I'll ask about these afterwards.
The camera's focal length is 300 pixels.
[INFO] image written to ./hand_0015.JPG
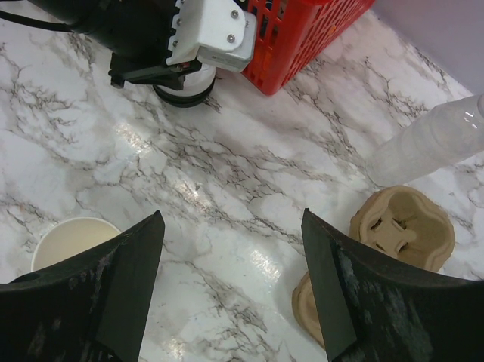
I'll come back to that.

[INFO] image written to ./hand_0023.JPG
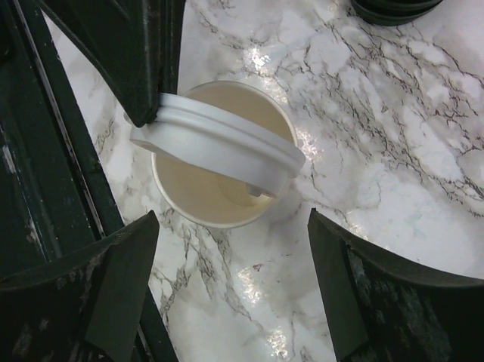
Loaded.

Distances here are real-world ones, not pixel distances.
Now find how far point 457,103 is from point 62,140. 0.398 metres
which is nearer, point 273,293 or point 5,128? point 273,293
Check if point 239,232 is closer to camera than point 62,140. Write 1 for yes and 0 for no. 1
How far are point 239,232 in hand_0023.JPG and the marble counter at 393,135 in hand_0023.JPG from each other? 0.164 metres
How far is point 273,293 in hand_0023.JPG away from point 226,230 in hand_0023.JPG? 0.072 metres
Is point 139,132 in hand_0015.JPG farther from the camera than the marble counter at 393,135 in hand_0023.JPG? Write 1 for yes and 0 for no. 1
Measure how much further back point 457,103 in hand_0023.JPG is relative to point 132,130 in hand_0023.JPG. 0.130 metres
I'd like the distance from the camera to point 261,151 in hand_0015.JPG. 0.433 metres
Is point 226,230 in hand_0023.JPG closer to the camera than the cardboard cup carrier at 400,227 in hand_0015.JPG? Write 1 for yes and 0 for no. 1
